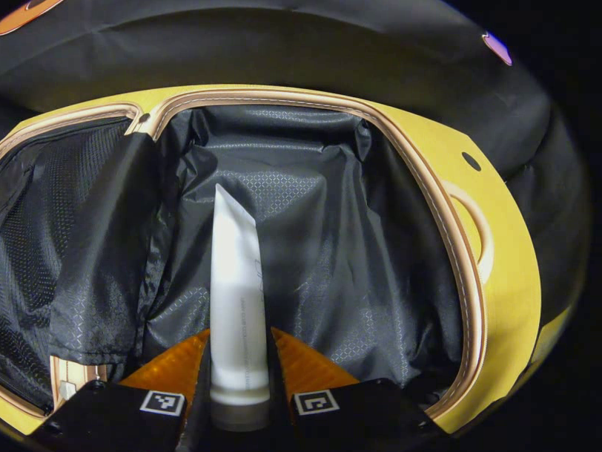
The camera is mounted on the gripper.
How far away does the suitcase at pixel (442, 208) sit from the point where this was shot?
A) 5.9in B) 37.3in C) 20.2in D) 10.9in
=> A
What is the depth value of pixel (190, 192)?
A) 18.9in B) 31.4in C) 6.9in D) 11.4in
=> C
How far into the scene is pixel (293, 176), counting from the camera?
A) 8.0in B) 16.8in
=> A
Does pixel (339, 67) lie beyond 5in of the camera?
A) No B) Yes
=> B
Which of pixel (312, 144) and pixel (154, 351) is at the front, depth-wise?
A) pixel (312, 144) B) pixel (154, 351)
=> B
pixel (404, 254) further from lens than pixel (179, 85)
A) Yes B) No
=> B
